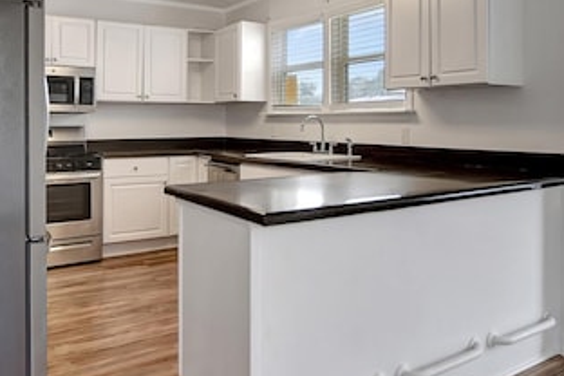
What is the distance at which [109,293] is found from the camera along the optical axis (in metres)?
3.88

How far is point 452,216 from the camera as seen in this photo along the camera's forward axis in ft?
7.52

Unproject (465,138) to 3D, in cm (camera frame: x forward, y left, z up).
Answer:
(326, -114, 32)

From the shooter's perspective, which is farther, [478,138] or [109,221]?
[109,221]

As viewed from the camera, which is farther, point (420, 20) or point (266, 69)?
point (266, 69)

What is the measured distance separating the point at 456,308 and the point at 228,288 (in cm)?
104

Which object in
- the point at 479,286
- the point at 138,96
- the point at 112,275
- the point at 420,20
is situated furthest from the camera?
the point at 138,96

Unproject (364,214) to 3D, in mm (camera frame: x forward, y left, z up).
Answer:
(1998, -305, -87)

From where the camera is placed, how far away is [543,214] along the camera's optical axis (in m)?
2.68

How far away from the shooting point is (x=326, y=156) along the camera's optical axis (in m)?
4.05

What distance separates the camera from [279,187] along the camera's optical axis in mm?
2312

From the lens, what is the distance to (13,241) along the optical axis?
2267mm

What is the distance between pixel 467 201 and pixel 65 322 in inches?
95.6

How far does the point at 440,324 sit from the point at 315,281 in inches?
27.7

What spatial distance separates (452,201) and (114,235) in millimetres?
3407

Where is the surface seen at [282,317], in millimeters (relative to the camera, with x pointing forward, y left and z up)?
(1858, -4, -420)

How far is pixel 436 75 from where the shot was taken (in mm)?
3007

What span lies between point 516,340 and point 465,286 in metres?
0.40

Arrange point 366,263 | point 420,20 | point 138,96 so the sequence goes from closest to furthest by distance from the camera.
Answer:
point 366,263, point 420,20, point 138,96

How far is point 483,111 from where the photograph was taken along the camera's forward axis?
3127 millimetres

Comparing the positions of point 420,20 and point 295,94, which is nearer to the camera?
point 420,20

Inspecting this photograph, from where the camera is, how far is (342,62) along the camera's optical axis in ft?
14.2

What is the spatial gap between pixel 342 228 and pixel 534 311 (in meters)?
1.33
